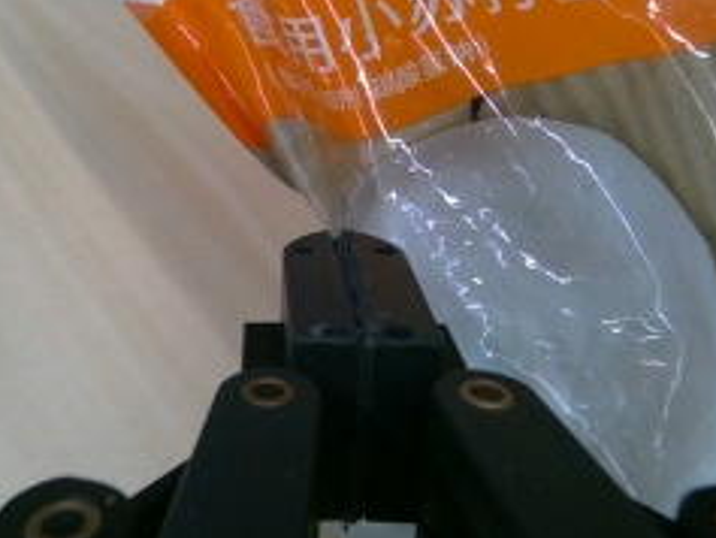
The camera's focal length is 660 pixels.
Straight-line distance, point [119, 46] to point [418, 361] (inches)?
5.3 in
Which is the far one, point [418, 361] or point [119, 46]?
point [119, 46]
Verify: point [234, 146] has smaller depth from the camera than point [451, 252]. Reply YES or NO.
NO
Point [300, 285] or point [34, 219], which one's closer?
point [300, 285]
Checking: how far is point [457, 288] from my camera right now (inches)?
4.1 in
